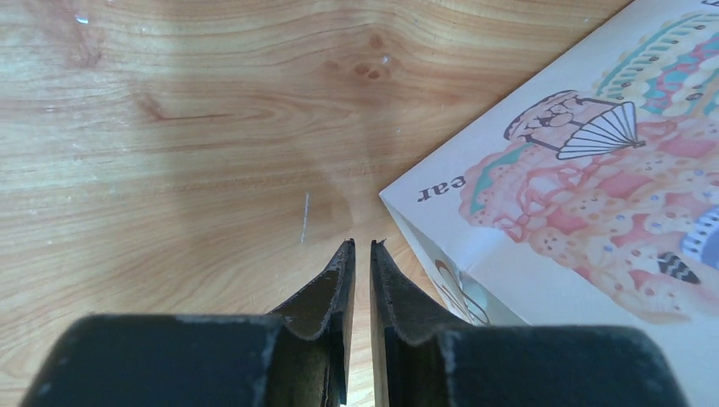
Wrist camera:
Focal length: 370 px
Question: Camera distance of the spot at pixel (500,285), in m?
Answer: 0.103 m.

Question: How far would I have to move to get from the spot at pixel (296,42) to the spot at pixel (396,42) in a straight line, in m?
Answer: 0.038 m.

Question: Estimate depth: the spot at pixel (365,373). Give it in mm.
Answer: 206 mm.

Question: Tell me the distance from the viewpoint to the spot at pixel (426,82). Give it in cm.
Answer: 14.8 cm.

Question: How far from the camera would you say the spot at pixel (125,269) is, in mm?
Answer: 128 mm.

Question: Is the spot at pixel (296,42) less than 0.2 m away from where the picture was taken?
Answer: Yes.

